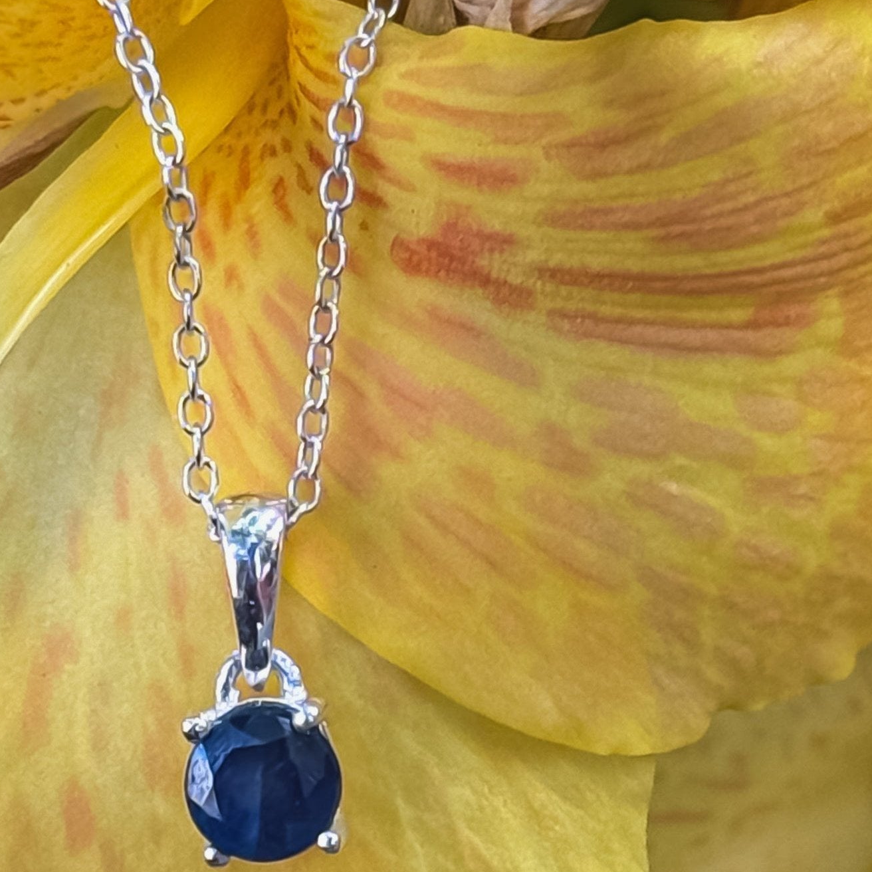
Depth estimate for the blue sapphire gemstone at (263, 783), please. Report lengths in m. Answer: 0.100 m
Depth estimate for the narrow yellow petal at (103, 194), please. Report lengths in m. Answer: 0.106 m
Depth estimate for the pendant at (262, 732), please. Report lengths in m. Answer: 0.103 m
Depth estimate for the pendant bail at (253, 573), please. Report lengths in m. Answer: 0.105 m
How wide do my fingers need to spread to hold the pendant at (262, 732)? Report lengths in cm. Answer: 0.5 cm
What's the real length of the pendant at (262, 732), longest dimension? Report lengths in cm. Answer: 1.4 cm
